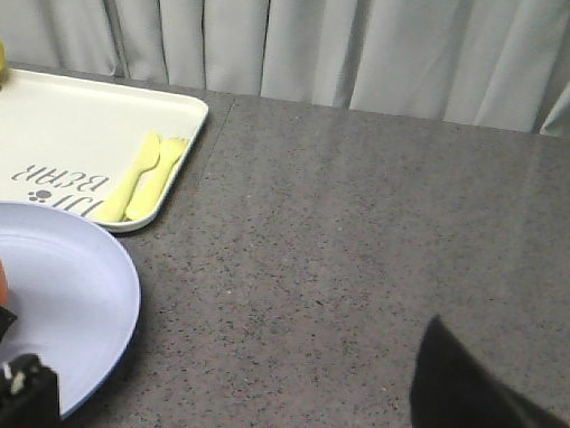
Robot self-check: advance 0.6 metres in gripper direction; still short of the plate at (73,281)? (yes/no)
no
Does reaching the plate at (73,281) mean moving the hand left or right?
left
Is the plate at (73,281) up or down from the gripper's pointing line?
down
